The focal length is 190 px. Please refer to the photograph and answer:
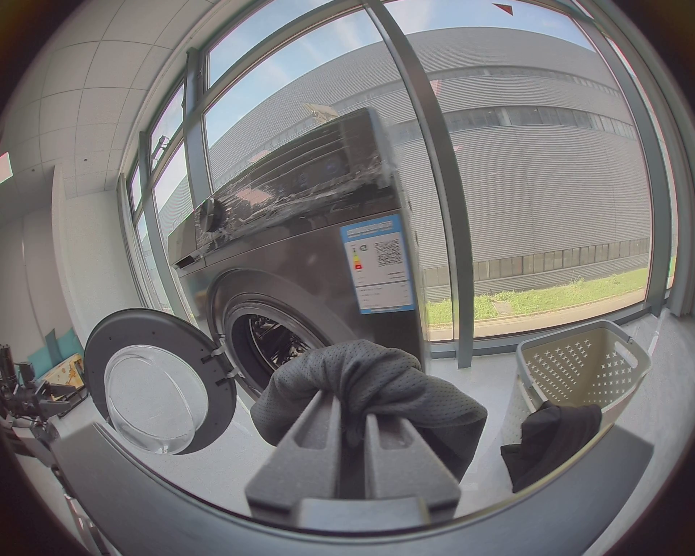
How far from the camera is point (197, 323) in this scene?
1.489ft

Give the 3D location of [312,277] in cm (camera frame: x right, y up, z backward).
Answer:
(-4.7, 0.1, -24.6)

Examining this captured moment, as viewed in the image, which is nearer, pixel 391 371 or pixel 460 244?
pixel 391 371

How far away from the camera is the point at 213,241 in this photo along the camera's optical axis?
29.1 centimetres

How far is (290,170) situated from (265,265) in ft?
0.461

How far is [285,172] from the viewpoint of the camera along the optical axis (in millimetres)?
209

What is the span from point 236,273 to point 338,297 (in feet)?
0.656

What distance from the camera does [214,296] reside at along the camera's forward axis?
1.192ft

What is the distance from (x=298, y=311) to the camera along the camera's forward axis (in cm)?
28.7

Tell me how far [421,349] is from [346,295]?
12.1 cm

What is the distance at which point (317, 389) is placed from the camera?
8.1 centimetres

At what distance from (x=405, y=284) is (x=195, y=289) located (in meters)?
0.478

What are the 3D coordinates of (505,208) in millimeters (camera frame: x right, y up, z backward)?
(630, 275, -589)

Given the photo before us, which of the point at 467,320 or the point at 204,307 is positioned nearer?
the point at 204,307

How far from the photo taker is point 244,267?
0.944ft

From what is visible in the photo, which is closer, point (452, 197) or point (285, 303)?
point (285, 303)

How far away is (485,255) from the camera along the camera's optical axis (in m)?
0.682

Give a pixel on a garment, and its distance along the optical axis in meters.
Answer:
(377, 383), 0.072 meters
